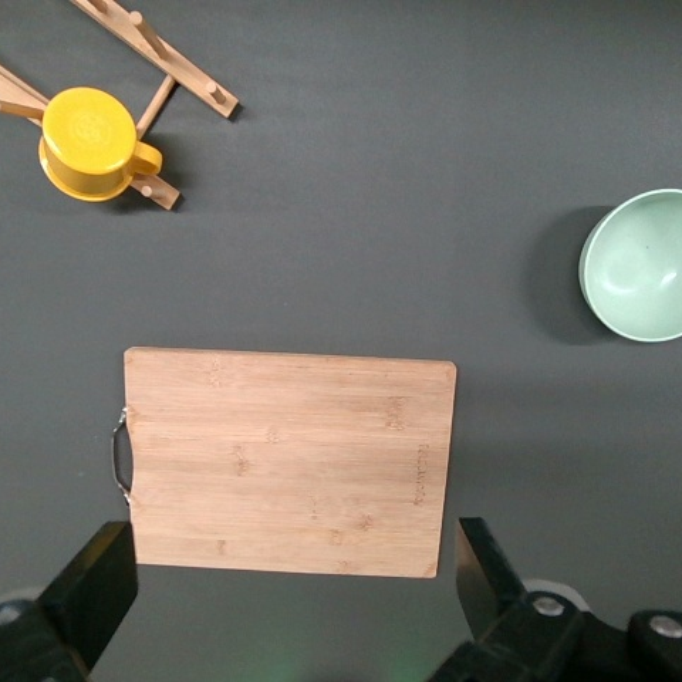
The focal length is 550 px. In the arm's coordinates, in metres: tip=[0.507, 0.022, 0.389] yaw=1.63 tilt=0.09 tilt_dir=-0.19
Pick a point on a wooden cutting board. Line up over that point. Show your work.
Wooden cutting board: pixel (279, 462)
Where the gripper would land: (331, 338)
Offset right in the image ≈ -0.057 m
Offset up in the image ≈ -0.129 m
Image right, in the arm's axes = (cos(yaw), sin(yaw)) = (cos(1.63), sin(1.63)) = (-0.059, 0.998)
Image up, in the arm's axes = (-sin(yaw), cos(yaw)) = (-0.998, -0.059)
Move = offset right × image right + offset up × image up = -0.057 × (-0.059, 0.998) + (-0.129) × (-0.998, -0.059) = (0.132, -0.049) m
New position = tip + move = (0.507, 0.022) + (0.132, -0.049) = (0.639, -0.027) m
Length of the move = √(0.132² + (-0.049)²) = 0.141 m
Lined up to begin with (within 0.02 m)? 0.141 ≥ 0.02, so no
